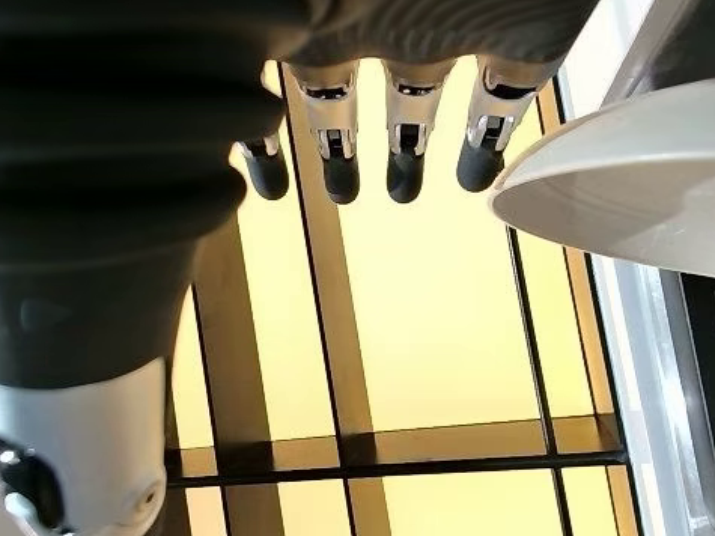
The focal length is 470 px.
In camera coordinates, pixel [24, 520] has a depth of 6.7 cm.
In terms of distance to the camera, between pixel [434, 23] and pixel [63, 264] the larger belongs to pixel [434, 23].
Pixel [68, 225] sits 5.2 cm from the camera.
